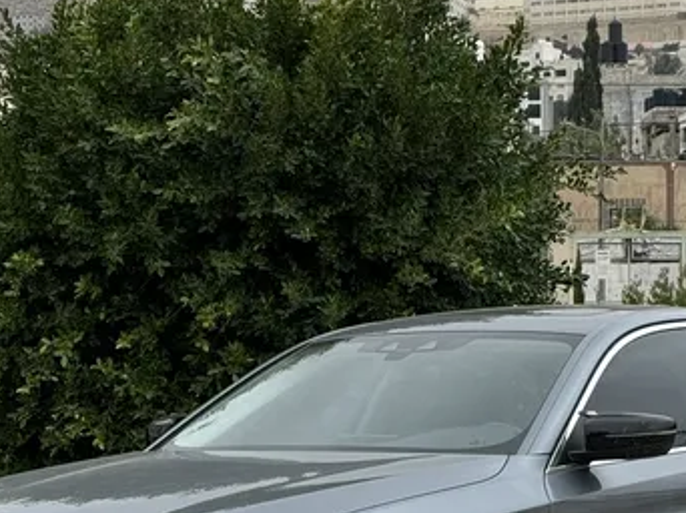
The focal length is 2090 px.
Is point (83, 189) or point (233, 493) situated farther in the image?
point (83, 189)

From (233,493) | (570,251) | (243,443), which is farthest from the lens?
(570,251)

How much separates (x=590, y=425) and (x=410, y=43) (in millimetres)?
6731

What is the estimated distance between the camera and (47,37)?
1298cm

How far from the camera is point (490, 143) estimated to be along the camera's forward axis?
12328 mm

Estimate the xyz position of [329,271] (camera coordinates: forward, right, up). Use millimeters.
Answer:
(11980, -75, -86)

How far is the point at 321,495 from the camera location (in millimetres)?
5887

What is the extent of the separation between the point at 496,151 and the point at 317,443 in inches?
228

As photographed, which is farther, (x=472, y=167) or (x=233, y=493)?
(x=472, y=167)

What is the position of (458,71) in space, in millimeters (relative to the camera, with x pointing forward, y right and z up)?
(12898, 711, 1144)

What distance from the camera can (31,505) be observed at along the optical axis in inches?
239

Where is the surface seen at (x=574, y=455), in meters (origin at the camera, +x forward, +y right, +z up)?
(6.49, 0.72, -0.62)

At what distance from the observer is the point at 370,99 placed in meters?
11.9

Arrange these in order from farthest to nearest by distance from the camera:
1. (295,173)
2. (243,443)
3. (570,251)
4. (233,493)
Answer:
(570,251) > (295,173) > (243,443) > (233,493)

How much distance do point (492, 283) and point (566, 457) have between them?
5957 mm

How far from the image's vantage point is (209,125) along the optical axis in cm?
1168

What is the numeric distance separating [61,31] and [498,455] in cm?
709

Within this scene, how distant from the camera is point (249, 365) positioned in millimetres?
11804

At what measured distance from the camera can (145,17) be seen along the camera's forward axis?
12779mm

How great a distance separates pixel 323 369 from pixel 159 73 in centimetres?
501

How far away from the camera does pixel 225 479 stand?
6.21 m

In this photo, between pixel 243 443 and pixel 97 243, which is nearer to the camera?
pixel 243 443

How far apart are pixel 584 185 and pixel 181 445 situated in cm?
730
